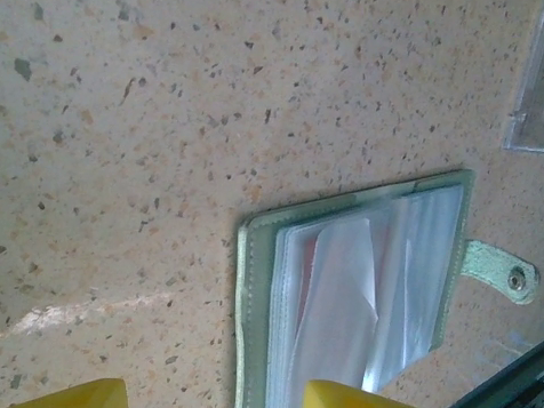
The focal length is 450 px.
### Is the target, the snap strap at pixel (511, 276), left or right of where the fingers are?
Right

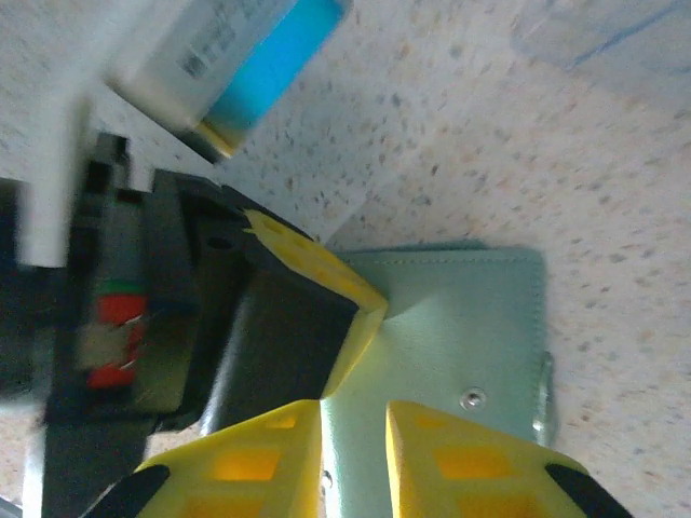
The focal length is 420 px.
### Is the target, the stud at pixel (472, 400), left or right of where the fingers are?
Right

